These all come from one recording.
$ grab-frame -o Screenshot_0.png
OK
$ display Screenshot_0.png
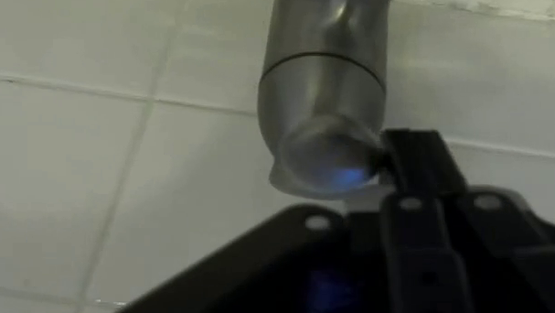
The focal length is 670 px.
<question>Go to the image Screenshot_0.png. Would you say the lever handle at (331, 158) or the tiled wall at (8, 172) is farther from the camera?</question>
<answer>The tiled wall</answer>
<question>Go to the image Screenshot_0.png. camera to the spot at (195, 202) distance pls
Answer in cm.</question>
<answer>31.0 cm</answer>
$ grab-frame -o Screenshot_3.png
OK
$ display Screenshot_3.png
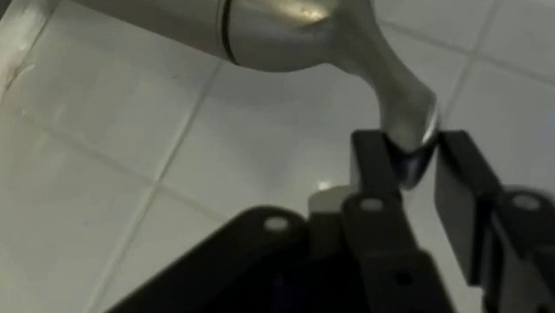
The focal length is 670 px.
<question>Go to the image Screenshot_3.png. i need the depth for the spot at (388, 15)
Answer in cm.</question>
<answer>30.3 cm</answer>
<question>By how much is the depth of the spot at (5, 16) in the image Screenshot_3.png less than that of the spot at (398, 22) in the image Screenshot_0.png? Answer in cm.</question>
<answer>5.2 cm</answer>
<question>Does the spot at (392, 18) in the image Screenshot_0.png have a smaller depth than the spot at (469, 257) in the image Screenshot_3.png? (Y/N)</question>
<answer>N</answer>
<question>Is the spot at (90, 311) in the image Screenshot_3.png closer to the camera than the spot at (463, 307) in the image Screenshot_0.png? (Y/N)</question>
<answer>N</answer>
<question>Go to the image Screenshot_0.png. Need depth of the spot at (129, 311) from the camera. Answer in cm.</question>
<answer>10.1 cm</answer>
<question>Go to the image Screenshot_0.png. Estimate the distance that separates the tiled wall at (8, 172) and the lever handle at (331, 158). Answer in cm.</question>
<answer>16.1 cm</answer>
